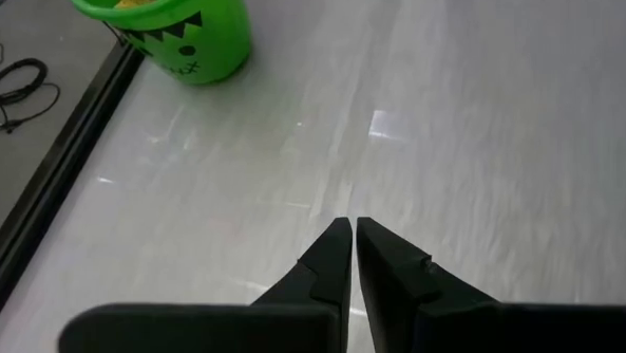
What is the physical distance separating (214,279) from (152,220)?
0.10 m

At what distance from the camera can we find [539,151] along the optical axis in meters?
0.31

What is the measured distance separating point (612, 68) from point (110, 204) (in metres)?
0.53

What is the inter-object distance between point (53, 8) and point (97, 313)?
2.76m

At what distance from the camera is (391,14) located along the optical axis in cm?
41.0

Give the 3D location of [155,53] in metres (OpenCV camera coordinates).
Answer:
(-0.159, -0.124, 0.348)

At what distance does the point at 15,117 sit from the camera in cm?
174.1

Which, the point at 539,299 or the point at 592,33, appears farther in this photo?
the point at 592,33

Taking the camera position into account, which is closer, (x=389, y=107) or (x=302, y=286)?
(x=302, y=286)

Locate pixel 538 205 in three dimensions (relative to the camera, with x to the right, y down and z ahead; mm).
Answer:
(196, 25, 288)

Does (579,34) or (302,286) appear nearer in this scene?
(302,286)

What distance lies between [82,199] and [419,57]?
40.0 centimetres

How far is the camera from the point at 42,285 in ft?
1.11

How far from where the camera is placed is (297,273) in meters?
0.07

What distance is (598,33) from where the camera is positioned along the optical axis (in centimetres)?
34.8

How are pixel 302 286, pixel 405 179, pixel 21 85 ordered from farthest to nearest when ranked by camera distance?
1. pixel 21 85
2. pixel 405 179
3. pixel 302 286

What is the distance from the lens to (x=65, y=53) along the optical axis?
1888mm

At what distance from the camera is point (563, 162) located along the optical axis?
300mm

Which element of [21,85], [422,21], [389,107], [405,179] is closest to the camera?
[405,179]

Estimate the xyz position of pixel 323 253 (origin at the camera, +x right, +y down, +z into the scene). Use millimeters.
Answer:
(2, 18, 78)

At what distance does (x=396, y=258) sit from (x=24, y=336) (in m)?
0.40

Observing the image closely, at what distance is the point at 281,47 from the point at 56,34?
220.7 centimetres

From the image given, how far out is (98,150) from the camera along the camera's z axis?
40.0 centimetres
